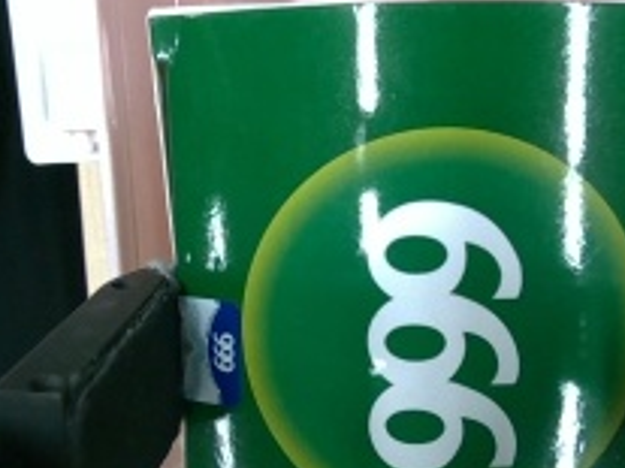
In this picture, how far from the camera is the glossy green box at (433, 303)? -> 84 mm
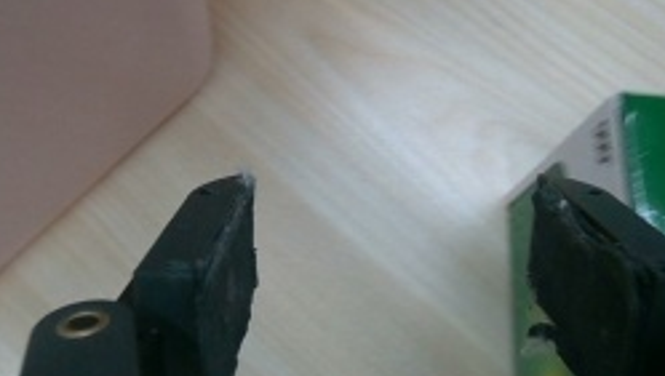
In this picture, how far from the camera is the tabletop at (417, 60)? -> 227 mm
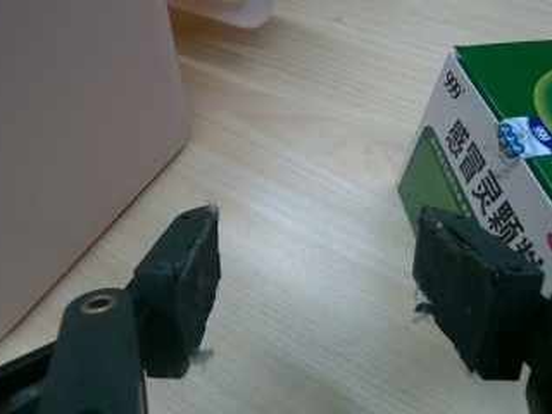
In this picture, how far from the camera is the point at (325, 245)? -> 170 mm
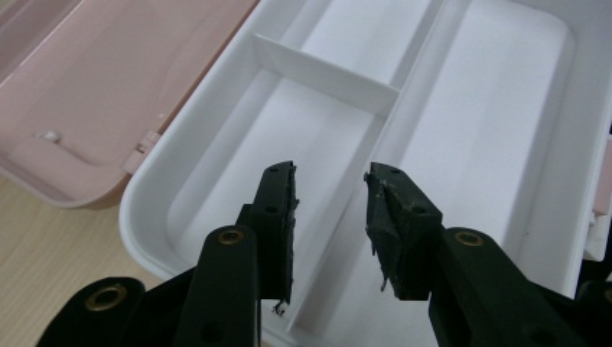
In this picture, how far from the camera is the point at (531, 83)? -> 266 mm
